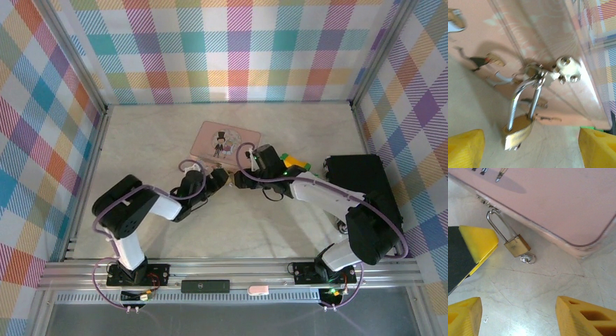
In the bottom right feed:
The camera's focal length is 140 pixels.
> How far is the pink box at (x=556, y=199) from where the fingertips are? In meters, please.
0.085 meters
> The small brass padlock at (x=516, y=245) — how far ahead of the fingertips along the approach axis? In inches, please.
4.0 inches
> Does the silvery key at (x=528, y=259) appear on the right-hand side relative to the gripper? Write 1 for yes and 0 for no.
1
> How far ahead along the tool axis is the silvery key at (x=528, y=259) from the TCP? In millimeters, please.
109 millimeters
